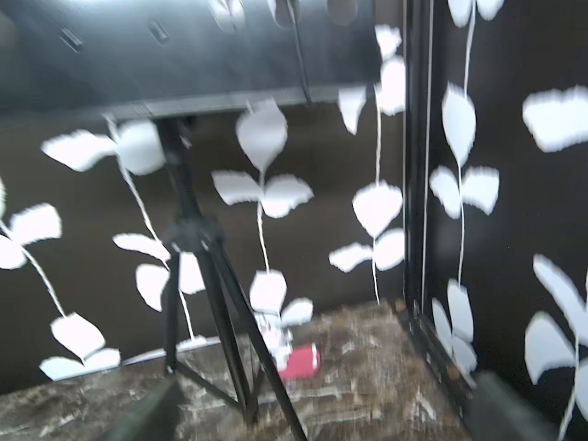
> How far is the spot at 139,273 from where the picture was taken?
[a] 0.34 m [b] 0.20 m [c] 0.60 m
[c] 0.60 m
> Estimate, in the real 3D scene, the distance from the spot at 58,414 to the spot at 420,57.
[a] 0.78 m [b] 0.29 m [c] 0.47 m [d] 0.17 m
[a] 0.78 m
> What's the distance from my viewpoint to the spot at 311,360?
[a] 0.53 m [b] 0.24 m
[a] 0.53 m
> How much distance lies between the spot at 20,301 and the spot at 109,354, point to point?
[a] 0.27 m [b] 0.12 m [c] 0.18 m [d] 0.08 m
[c] 0.18 m
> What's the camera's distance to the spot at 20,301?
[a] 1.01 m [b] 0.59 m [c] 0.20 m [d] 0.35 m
[b] 0.59 m
